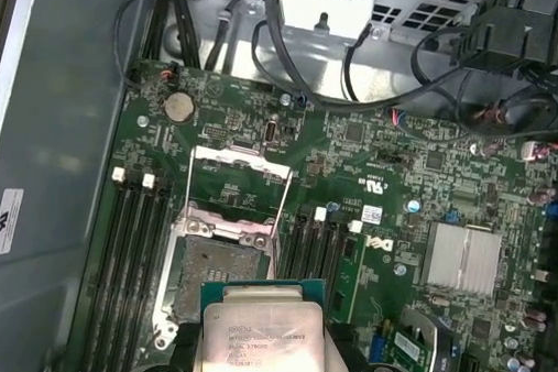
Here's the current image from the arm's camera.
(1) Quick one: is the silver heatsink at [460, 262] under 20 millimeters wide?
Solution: no
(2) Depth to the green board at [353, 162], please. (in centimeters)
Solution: Roughly 30.2 centimeters from the viewpoint.
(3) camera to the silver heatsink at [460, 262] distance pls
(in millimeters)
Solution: Around 286 millimeters.
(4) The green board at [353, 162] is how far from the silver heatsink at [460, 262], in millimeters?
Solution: The distance is about 95 millimeters.
